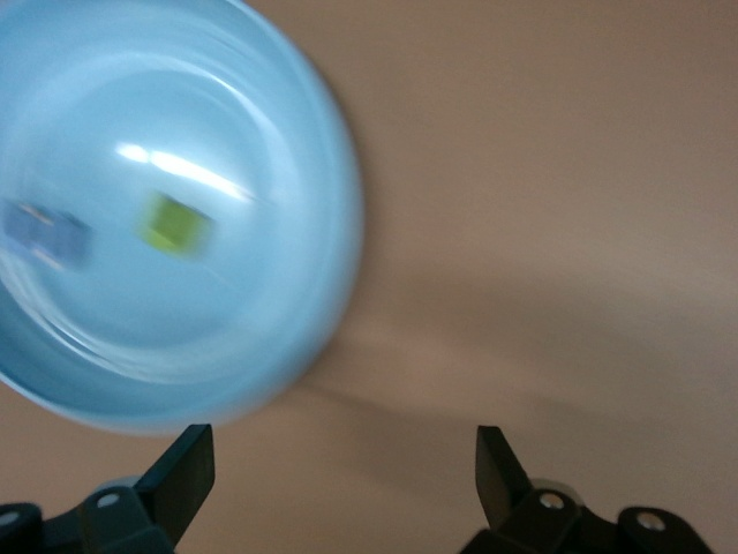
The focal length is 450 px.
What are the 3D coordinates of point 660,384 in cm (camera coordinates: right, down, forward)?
(13.9, 5.0, 21.5)

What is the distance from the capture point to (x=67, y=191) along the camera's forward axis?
21.3 cm

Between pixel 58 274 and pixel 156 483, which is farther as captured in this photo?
pixel 58 274

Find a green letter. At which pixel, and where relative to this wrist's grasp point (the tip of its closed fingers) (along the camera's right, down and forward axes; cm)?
(174, 223), offset (-8.3, -9.0, 4.4)

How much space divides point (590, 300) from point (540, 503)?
133 millimetres

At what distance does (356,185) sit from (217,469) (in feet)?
0.529

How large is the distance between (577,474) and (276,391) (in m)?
0.156

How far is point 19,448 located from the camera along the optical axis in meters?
0.235

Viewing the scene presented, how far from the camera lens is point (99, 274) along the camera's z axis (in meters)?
0.217

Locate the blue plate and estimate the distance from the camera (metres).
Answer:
[264,137], 0.203 metres

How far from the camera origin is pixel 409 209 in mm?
211

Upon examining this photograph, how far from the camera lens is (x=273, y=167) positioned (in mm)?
205

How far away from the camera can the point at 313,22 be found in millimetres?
204

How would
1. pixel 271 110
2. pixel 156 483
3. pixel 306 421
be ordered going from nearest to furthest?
pixel 156 483 < pixel 271 110 < pixel 306 421

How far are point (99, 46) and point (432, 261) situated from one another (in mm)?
180

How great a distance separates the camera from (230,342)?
213mm

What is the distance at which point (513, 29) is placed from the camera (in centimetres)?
20.0

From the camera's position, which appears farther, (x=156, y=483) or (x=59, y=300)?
(x=59, y=300)

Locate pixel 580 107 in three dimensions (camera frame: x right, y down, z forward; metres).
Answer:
(0.095, -0.079, 0.202)
